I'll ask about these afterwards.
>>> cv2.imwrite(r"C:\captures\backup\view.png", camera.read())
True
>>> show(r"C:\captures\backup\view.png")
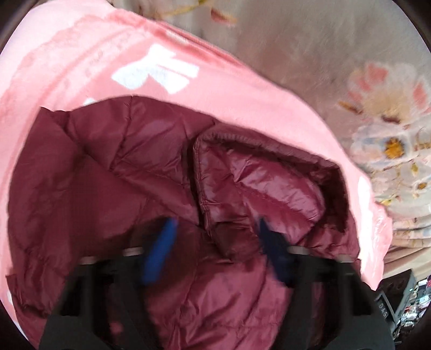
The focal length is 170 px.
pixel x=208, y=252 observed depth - 5 inches.
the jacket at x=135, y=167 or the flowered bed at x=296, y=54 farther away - The flowered bed.
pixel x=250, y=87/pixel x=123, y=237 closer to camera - Pixel x=123, y=237.
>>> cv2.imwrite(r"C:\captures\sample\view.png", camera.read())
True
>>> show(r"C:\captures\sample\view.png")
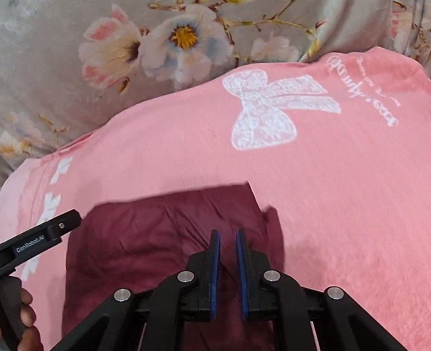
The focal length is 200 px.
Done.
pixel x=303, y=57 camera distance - 17 inches.
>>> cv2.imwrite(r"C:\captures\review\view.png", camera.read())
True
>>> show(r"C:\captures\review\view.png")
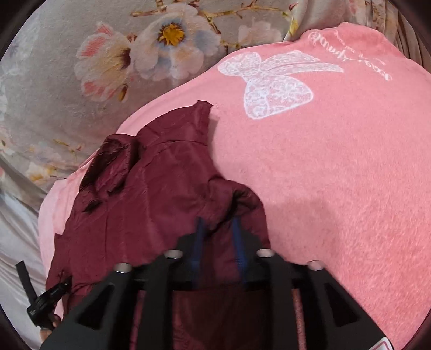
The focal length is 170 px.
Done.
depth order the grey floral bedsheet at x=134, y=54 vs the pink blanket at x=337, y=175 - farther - The grey floral bedsheet.
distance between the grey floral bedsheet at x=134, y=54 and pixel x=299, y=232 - 18 inches.
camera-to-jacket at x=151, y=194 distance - 7 inches.
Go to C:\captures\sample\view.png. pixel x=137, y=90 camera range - 19 inches.
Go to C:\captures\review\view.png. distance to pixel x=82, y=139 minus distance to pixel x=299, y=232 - 11 inches.
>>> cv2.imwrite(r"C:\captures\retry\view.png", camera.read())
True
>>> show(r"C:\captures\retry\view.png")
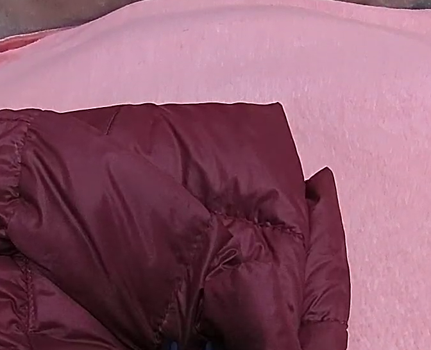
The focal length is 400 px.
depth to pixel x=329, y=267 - 5 inches.
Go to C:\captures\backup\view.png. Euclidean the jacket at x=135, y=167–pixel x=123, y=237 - 2 inches.
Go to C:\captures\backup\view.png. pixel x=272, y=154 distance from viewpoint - 6 inches.
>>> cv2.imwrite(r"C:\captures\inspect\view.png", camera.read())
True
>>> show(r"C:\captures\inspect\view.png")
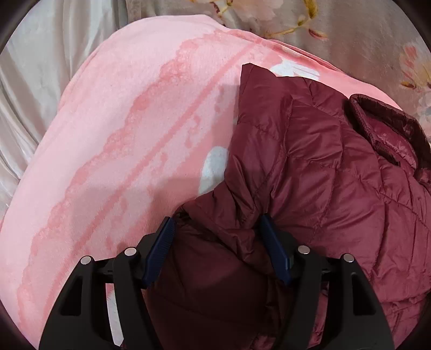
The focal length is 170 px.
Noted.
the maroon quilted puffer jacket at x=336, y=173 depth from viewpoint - 5 inches.
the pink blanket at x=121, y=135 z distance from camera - 7 inches.
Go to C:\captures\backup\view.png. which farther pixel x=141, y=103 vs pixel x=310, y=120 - Pixel x=310, y=120.
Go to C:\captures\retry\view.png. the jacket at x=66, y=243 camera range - 4 inches.
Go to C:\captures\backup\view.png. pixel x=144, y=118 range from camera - 5 inches.
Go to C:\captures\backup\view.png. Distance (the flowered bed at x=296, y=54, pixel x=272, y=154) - 7 inches.
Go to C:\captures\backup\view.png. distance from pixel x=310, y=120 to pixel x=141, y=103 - 11 inches.
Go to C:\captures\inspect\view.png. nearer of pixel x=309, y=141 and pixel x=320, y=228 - Pixel x=320, y=228.
